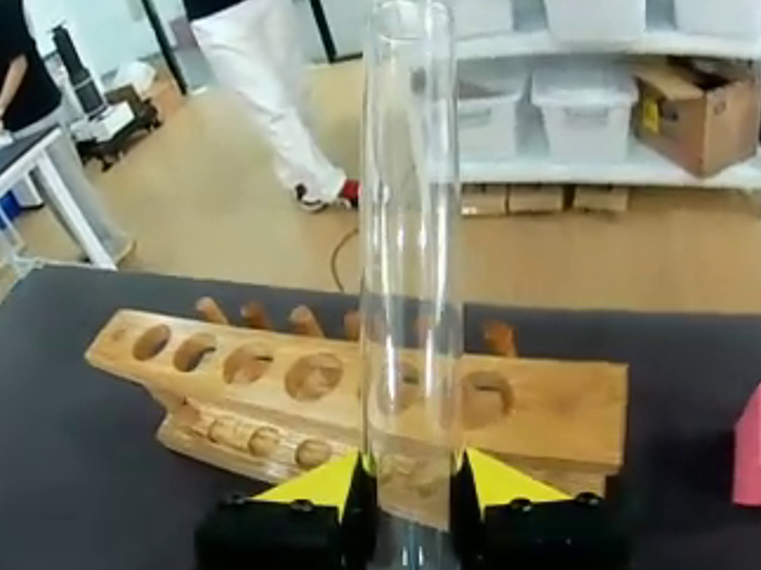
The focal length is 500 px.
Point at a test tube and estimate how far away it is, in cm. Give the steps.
Position in the image: (413, 422)
Opposite edges: (364, 390), (458, 390)
Size in the image = 458 - 364 = 94 px
Physical size: about 2.0 cm
Distance from the camera = focal length * physical size / size in the image = 500 * 2.0 / 94 = 10.6 cm
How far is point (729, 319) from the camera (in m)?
0.244
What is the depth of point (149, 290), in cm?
37.8
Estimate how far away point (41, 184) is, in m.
1.374
